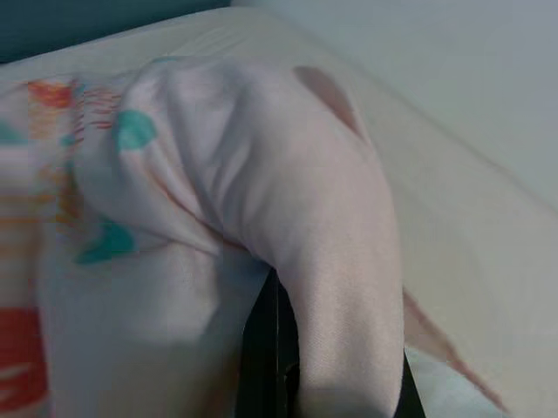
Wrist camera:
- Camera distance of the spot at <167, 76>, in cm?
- 12.9 centimeters
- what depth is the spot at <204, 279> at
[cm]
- 9.8 centimeters
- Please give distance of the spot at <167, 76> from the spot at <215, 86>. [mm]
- 22 millimeters
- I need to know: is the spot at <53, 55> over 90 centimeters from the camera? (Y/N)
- N
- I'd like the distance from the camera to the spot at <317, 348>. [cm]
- 6.7 centimeters
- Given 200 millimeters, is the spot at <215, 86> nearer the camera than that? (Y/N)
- Y
